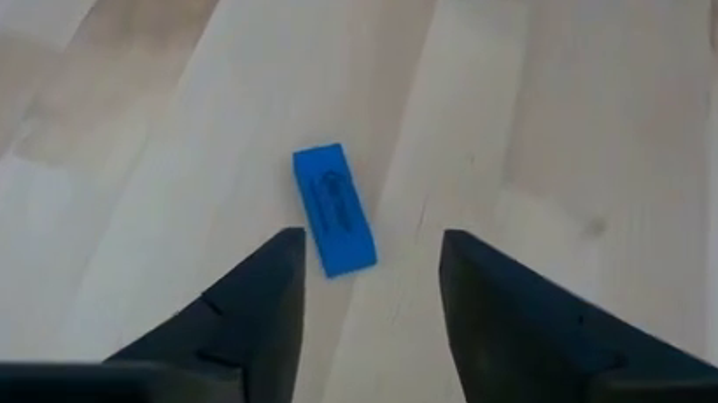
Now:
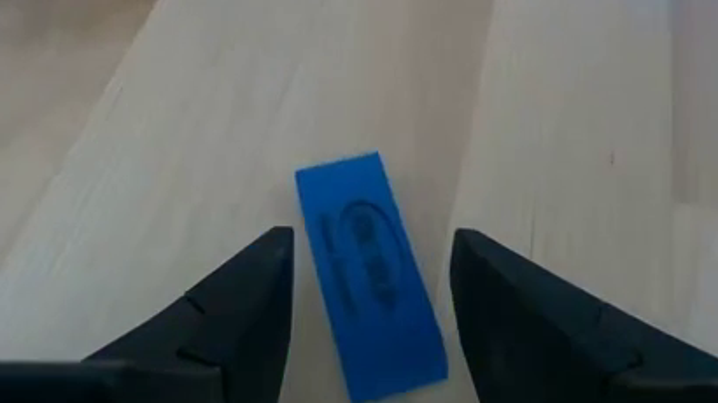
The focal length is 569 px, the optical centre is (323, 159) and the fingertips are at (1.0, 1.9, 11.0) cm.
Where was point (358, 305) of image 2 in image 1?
[330, 228]
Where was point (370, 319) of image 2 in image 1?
[336, 235]
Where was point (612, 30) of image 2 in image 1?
[489, 76]
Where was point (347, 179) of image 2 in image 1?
[323, 159]
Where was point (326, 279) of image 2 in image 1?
[312, 212]
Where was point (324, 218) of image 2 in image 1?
[311, 180]
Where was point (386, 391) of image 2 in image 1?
[344, 271]
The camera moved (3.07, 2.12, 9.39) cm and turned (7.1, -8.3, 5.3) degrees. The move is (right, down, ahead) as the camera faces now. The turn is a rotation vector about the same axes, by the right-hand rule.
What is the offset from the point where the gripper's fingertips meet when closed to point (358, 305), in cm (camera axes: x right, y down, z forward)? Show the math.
Match in image 1: (330, 228)
Lens distortion: small
Without the rotation = (330, 228) rotated by (-7.1, 8.3, -5.3) degrees = (424, 298)
Disparity in x = 424 - 358 = 66 px
Pixels from centre = 424 - 323 = 101 px
Depth = (focal length * move right - pixels from centre * move ahead) / disparity = (569 * 3.07 - 101 * 9.39) / 66 = (1746.83 - 948.39) / 66 = 798.44 / 66 = 12.1 cm
Right of the camera = (x - centre x) * depth / focal length = (358 - 323) * 12.1 / 569 = 0.7 cm
Down from the camera = (y - centre y) * depth / focal length = (305 - 159) * 12.1 / 569 = 3.1 cm
Offset = (right, down, depth) - fingertips = (0.7, 3.1, 12.1) - (1.0, 1.9, 11.0) = (-0.3, 1.2, 1.1) cm
Would closing now pinch that exact spot? maybe
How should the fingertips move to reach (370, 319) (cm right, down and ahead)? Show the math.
Match in image 1: (336, 235)
Lens distortion: small
Without the rotation = (336, 235) rotated by (-7.1, 8.3, -5.3) degrees = (431, 305)
Disparity in x = 431 - 370 = 61 px
Pixels from centre = 431 - 323 = 108 px
Depth = (focal length * move right - pixels from centre * move ahead) / disparity = (569 * 3.07 - 108 * 9.39) / 61 = (1746.83 - 1014.12) / 61 = 732.71 / 61 = 12.0 cm
Right of the camera = (x - centre x) * depth / focal length = (370 - 323) * 12.0 / 569 = 1.0 cm
Down from the camera = (y - centre y) * depth / focal length = (319 - 159) * 12.0 / 569 = 3.4 cm
Offset = (right, down, depth) - fingertips = (1.0, 3.4, 12.0) - (1.0, 1.9, 11.0) = (0.0, 1.5, 1.0) cm
Would closing now pinch that exact spot? no
